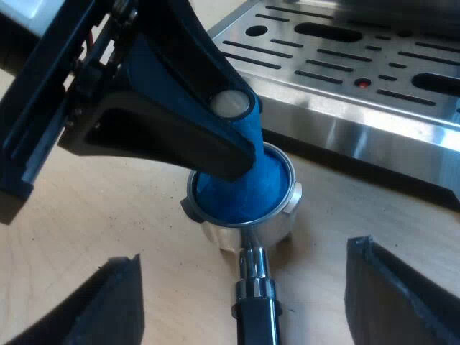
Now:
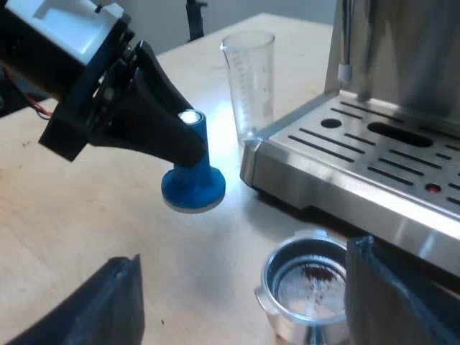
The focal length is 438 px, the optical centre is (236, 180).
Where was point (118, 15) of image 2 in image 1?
out of view
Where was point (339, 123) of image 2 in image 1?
[265, 30]
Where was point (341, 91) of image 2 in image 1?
out of view
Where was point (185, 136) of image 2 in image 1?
moved
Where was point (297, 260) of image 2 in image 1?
hidden
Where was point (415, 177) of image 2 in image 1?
[343, 75]
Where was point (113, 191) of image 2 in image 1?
hidden
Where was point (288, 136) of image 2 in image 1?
hidden
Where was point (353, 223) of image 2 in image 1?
[286, 134]
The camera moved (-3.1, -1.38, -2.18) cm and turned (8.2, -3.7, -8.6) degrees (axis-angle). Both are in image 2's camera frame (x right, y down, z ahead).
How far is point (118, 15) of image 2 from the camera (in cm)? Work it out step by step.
Match in image 1: out of view, so can't triangulate
Depth by eye ≈ 26.7 cm
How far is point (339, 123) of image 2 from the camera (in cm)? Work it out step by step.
Match in image 1: (265, 30)
Lens distortion: small
Without the rotation = (265, 30) rotated by (-8.2, 3.7, 8.6) degrees = (309, 104)
Disparity in x = 309 - 339 = -30 px
Pixels from centre = 309 - 236 = 73 px
Depth = (focal length × move right - pixels from centre × move ahead) / disparity = (438 × (-3.1) - 73 × (-2.18)) / (-30) = (-1357.8 - (-159.14)) / (-30) = -1198.66 / (-30) = 40.0 cm
